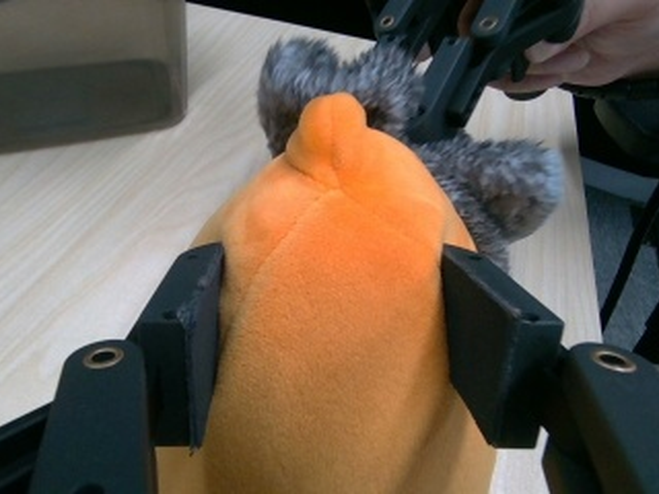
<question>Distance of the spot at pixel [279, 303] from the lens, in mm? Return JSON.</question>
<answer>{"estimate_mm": 79}</answer>
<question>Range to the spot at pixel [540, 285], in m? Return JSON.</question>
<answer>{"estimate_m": 0.267}</answer>
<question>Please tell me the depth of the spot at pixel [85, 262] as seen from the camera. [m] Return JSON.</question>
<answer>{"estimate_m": 0.236}</answer>
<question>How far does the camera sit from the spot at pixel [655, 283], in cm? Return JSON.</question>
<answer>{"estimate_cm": 124.3}</answer>
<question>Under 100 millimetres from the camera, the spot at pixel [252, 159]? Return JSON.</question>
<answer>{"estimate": false}</answer>
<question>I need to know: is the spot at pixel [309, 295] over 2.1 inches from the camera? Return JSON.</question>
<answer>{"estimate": true}</answer>
